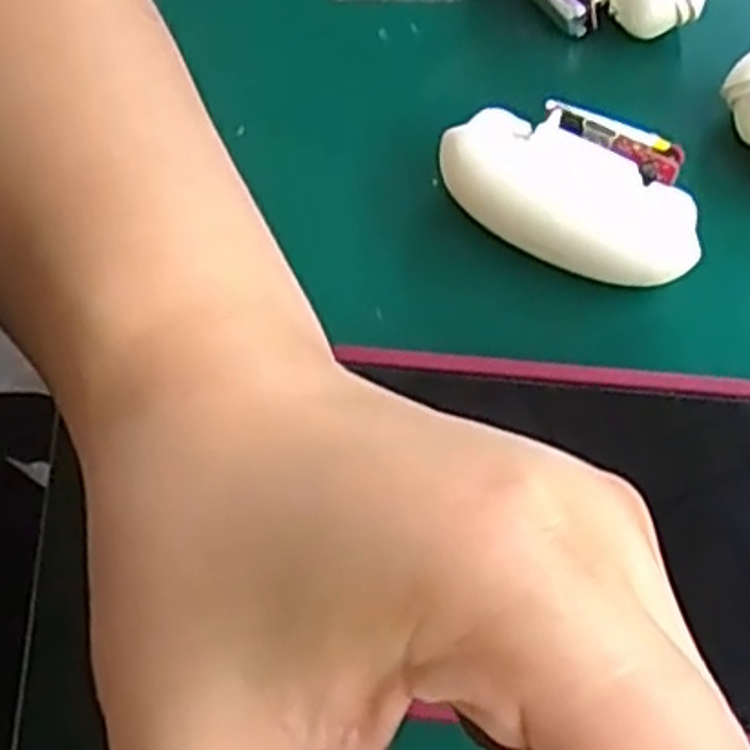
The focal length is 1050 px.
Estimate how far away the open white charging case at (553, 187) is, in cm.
26.2
